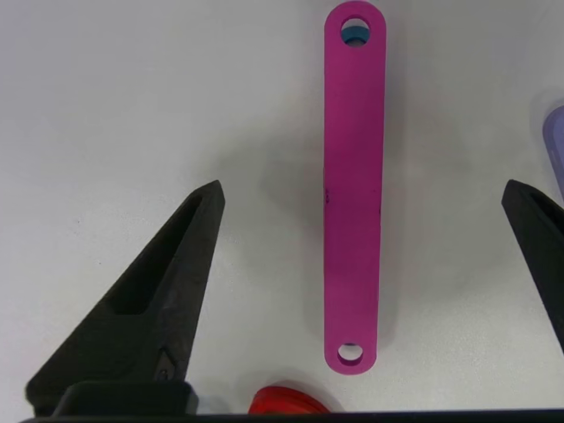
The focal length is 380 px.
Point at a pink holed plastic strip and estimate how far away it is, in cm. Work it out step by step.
Location: (355, 63)
Endpoints: (325, 187), (381, 188)
Apparent size = √((381 − 325)² + (188 − 187)²) = 56 px
Actual size ≈ 1.9 cm
Depth = focal length × actual size / apparent size = 380 × 1.9 / 56 = 12.9 cm
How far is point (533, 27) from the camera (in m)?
0.13
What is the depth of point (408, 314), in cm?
15.1
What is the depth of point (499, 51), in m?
0.13
